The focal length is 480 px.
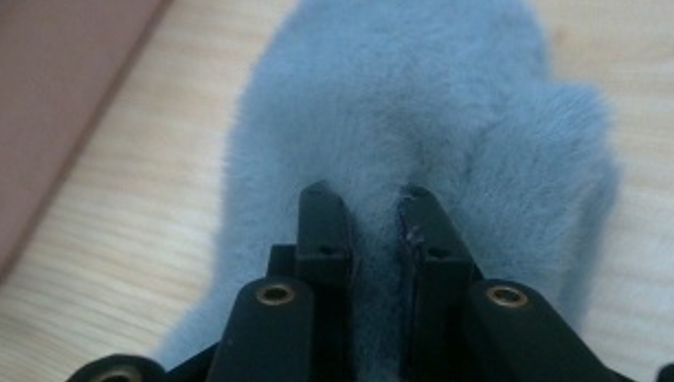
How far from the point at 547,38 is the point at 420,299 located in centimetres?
17.0

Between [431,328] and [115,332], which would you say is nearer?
[431,328]

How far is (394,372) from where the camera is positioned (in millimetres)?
88

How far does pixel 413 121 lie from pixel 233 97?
13.0cm

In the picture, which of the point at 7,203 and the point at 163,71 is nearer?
the point at 7,203

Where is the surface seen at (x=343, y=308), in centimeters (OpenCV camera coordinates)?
(0.1, 1.9, 7.8)

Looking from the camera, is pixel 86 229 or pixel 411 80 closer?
pixel 411 80

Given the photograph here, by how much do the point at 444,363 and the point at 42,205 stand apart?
201mm

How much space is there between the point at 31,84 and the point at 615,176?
22.9cm

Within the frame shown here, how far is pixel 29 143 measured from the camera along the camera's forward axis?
196 millimetres

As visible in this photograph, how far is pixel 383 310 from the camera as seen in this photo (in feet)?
0.303

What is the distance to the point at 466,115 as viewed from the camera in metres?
0.118

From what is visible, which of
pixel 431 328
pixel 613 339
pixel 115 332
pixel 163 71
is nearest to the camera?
pixel 431 328

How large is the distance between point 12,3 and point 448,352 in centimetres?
19.6

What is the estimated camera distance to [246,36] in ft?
0.792

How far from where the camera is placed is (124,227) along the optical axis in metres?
0.200

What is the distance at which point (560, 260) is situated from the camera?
0.111 m

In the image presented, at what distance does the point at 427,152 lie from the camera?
11.6 centimetres

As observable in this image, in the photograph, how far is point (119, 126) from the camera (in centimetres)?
22.8

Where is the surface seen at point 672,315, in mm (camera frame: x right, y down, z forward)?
(103, 38, 149)

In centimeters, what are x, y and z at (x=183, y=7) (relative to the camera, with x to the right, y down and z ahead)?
(-8.5, -10.2, 26.2)

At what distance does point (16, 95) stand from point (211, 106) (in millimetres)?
79

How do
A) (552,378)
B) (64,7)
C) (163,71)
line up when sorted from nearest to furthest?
(552,378), (64,7), (163,71)
